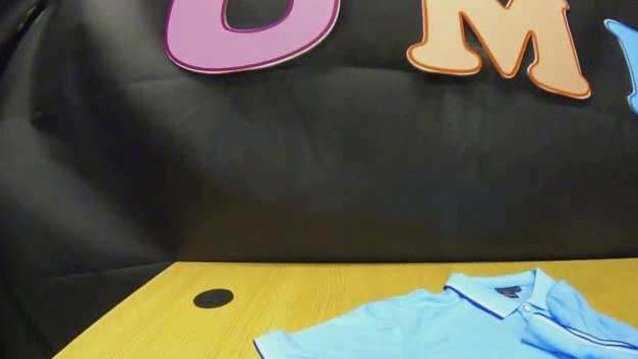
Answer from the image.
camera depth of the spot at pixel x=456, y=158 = 17.6 inches
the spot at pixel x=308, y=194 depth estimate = 18.6 inches
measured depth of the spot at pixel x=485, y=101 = 17.2 inches
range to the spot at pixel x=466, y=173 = 17.6 inches
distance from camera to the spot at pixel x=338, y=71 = 17.8 inches
